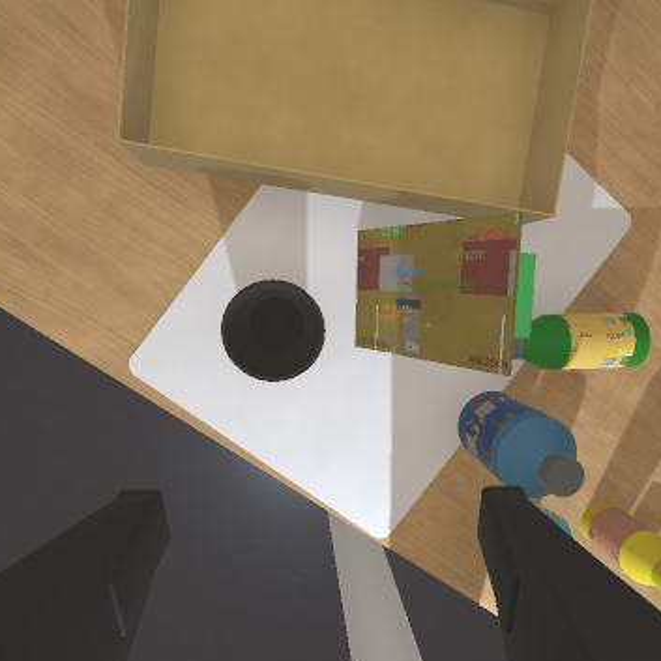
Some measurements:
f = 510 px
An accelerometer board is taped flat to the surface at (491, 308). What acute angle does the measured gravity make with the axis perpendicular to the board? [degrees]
62
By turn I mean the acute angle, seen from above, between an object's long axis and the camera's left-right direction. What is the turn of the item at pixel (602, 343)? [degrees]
1
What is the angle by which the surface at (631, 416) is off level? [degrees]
0
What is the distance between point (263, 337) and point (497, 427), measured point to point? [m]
0.22
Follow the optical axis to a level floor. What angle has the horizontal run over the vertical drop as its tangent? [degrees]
7
